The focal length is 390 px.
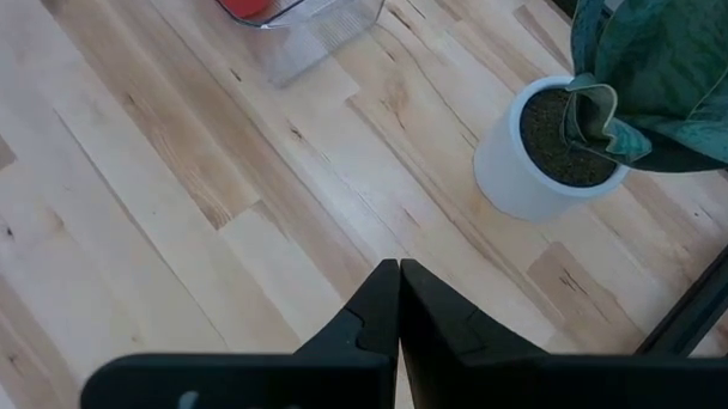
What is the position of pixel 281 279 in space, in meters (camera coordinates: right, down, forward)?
(-0.065, 0.060, 0.308)

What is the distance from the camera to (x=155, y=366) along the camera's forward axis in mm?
32

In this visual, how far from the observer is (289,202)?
0.324m

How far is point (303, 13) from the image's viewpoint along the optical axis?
263 mm

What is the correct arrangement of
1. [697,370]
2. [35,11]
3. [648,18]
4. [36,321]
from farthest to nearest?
[35,11], [36,321], [648,18], [697,370]

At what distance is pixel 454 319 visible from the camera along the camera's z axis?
69 millimetres

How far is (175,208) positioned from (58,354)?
132mm

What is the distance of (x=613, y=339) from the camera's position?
320 millimetres

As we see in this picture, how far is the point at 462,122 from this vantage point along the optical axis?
0.360 metres

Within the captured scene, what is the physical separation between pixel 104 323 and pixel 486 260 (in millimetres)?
305

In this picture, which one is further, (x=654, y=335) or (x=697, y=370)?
(x=654, y=335)

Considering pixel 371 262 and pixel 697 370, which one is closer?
pixel 697 370

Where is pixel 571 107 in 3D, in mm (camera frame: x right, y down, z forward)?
(133, -62, 246)

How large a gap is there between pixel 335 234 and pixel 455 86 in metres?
0.183

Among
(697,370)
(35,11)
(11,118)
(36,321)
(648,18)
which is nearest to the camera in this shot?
(697,370)

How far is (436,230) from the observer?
0.331 meters

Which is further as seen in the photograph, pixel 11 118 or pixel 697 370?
pixel 11 118

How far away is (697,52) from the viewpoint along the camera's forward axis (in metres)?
0.162

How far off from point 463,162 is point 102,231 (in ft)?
1.006

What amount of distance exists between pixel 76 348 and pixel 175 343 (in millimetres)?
70

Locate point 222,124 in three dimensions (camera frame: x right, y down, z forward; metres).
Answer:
(-0.123, -0.069, 0.336)

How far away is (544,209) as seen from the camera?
1.012 ft

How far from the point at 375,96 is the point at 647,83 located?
0.214 meters
